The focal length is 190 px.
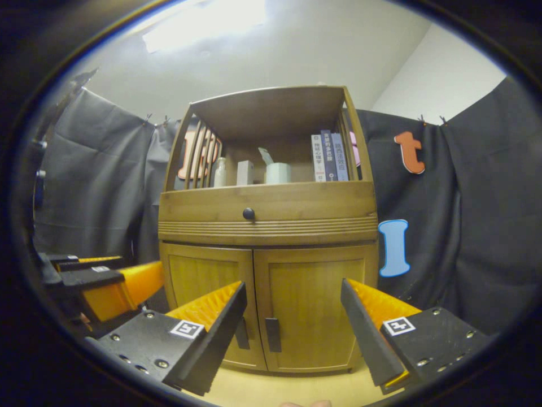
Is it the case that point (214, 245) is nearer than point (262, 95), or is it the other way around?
point (214, 245)

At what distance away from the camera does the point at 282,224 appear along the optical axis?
337 mm

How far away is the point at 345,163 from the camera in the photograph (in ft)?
1.685

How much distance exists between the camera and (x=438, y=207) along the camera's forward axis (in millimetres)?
590

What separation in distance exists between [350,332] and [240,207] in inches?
15.34

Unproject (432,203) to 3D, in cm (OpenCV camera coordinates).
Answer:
(78.4, -0.8, 64.1)

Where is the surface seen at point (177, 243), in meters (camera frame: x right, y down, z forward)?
(-0.227, 0.105, 0.391)

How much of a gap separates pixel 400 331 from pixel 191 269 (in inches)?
16.42

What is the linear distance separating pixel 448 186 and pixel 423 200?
0.563 feet

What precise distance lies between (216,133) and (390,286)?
3.782ft

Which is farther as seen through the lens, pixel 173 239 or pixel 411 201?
pixel 411 201

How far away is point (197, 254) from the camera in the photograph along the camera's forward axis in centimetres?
36.8

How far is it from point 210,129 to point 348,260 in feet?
2.315

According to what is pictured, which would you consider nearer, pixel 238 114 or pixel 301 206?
pixel 301 206

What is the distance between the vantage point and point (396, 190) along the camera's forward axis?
2.350 ft

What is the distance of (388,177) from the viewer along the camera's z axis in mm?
726

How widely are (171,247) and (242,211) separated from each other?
216 millimetres

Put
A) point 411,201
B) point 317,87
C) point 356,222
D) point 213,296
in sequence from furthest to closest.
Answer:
point 411,201 → point 317,87 → point 356,222 → point 213,296

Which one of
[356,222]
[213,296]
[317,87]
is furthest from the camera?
[317,87]

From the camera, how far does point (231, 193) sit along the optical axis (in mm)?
372

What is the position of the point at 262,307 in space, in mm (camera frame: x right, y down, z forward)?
(-24, 240, 321)

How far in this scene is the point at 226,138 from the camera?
744 millimetres

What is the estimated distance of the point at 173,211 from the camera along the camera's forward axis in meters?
0.401
